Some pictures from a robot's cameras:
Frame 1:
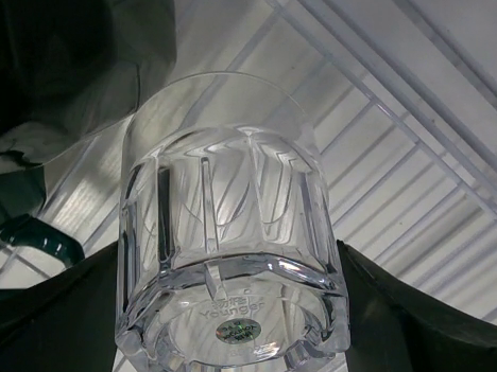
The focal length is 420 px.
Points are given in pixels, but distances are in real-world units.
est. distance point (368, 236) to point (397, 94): 82 millimetres
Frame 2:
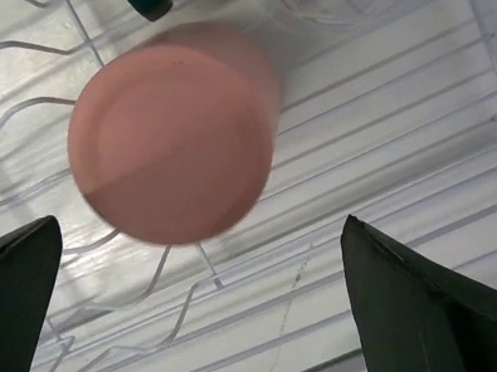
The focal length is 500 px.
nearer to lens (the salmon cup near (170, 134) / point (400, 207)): the salmon cup near (170, 134)
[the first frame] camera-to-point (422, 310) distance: 86 millimetres
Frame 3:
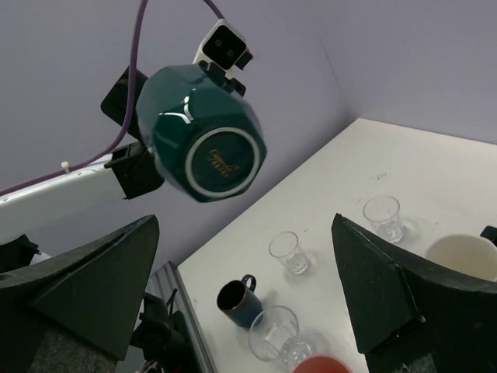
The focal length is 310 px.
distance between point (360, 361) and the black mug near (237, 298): 244 millimetres
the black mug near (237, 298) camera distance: 596 millimetres
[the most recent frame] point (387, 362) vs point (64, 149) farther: point (64, 149)
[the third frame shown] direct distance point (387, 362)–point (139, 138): 384 millimetres
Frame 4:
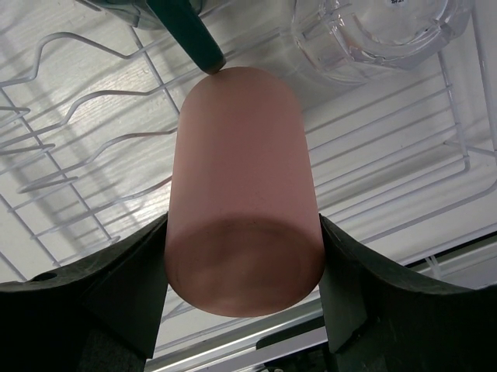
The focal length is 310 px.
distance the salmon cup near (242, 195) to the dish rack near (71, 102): 213 millimetres
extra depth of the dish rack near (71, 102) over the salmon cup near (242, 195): 139 millimetres
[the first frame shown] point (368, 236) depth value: 240 millimetres
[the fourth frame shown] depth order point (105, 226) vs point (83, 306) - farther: point (105, 226)
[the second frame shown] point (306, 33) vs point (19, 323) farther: point (306, 33)
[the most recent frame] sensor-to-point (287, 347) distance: 339 millimetres
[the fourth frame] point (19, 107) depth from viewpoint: 246 millimetres
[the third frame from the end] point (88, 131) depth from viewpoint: 141 millimetres
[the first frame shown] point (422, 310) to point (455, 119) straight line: 157 millimetres
